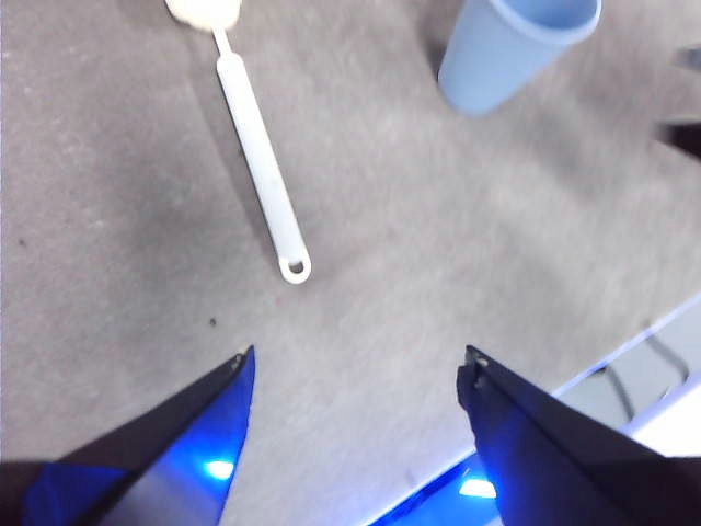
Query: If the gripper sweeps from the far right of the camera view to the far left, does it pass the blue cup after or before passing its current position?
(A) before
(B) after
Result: (A)
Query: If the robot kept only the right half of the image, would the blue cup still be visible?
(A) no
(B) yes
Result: (B)
